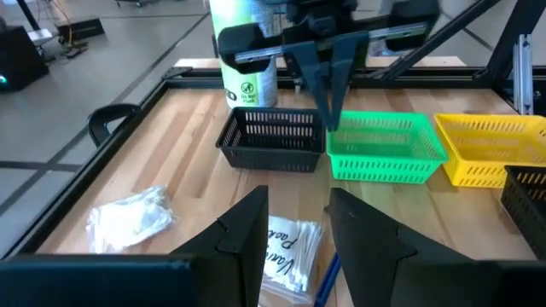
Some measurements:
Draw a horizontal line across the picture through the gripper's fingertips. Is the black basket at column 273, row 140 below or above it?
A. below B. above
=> B
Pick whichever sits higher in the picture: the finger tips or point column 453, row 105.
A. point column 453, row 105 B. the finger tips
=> A
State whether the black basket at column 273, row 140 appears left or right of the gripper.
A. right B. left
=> B
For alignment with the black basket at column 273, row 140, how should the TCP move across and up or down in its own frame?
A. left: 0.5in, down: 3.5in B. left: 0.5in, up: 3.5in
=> A
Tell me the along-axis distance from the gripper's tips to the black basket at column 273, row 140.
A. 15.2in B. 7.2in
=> A
